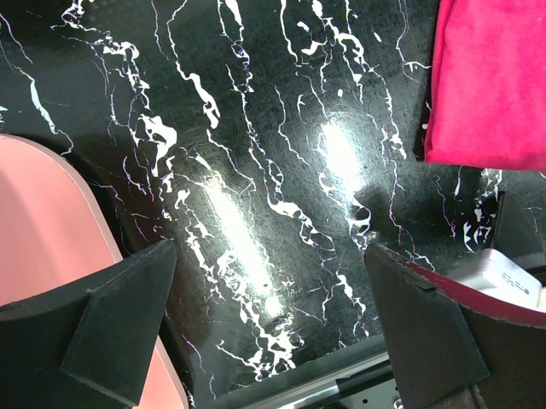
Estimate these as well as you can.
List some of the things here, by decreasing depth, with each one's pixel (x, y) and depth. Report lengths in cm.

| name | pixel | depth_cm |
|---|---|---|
| red cloth | [489, 78] | 29.4 |
| white plastic device | [493, 273] | 21.2 |

